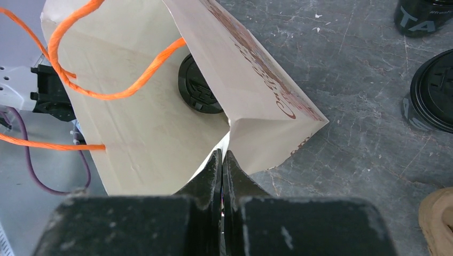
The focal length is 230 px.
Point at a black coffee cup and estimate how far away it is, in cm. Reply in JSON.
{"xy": [427, 106], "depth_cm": 23.0}
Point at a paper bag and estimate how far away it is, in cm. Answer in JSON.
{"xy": [159, 137], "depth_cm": 23.7}
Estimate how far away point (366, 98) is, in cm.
34.1
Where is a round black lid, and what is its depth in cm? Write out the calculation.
Pixel: (195, 92)
Edge pixels: (181, 66), (208, 113)
Size in pixels = sqrt((208 - 181)^2 + (113 - 66)^2) = 54 px
Real size: about 7.5 cm
Distance from the camera = focal length * real size / size in pixels = 230 * 7.5 / 54 = 31.9 cm
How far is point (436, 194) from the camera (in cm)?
25.2
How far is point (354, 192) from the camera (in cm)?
32.8
